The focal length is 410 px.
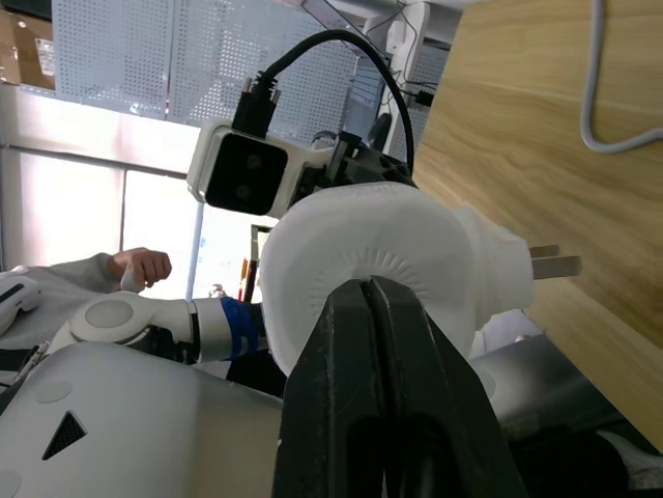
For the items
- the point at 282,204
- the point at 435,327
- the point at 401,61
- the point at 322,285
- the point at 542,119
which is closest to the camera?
the point at 435,327

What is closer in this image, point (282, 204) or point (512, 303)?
point (512, 303)

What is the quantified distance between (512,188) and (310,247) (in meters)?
0.392

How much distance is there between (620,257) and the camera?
30.7 centimetres

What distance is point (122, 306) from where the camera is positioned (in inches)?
14.81

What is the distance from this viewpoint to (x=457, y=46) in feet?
2.005

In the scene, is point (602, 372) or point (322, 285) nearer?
point (322, 285)

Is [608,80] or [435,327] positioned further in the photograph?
[608,80]

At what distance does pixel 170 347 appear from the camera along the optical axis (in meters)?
0.366

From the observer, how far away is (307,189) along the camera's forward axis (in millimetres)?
240

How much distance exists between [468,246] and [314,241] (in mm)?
47

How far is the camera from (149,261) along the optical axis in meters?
0.899

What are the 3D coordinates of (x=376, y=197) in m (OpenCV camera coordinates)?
(0.012, -0.014, 0.113)

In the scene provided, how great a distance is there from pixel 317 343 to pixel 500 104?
19.63 inches

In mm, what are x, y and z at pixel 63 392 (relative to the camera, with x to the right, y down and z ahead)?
(-188, 100, 276)

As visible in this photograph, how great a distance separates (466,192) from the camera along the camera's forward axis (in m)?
0.529

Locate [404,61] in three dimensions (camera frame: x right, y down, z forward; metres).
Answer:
(0.153, -0.411, 0.883)

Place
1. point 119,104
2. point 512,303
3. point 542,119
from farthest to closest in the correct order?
point 119,104 → point 542,119 → point 512,303

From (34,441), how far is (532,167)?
46.9 centimetres

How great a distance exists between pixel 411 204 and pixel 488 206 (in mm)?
401

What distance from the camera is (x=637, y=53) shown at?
1.058ft

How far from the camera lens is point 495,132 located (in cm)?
48.5

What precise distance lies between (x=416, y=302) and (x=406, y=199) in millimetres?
44
